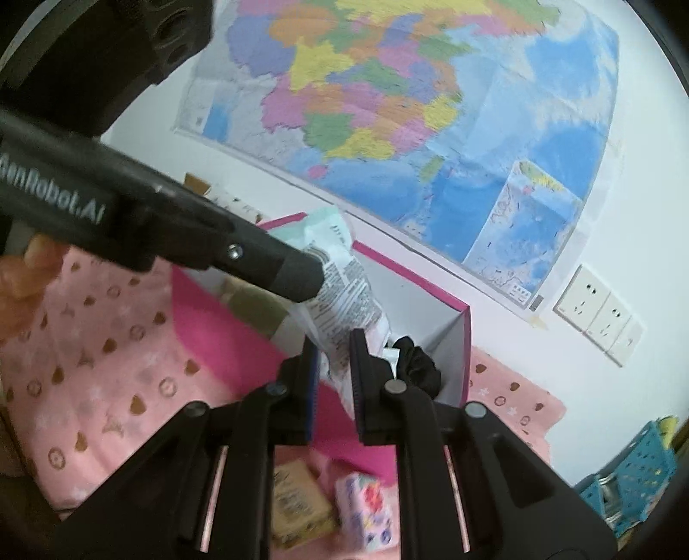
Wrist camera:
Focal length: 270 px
**Question:** Give the depth of point (304,435) relative to the camera. Use centimetres. A rough figure will do. Answer in a sentence.
**Answer:** Point (304,435) sits about 7 cm away.

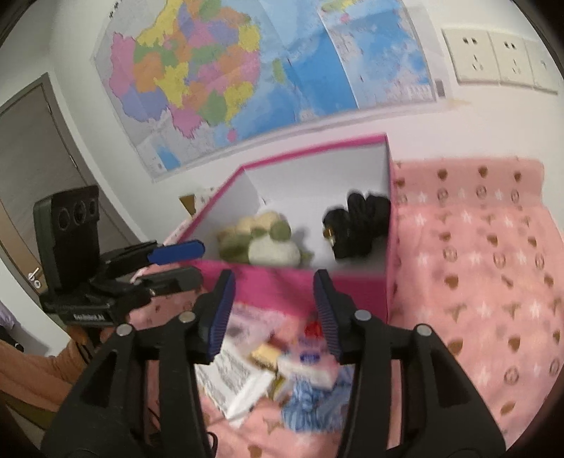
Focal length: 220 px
**Question:** Give the depth of point (400,242) relative to the camera. Use centimetres. A rough figure will do. Answer in a sentence.
**Answer:** Point (400,242) sits about 26 cm away.

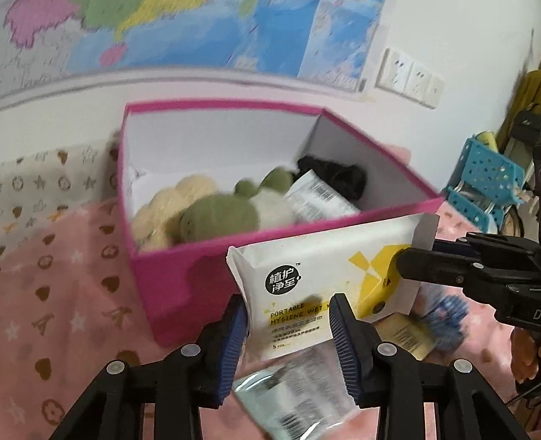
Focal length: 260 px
**Question:** Give the depth of point (102,87) relative to the camera. Use centimetres. A rough figure will do. Answer in a sentence.
**Answer:** Point (102,87) sits about 25 cm away.

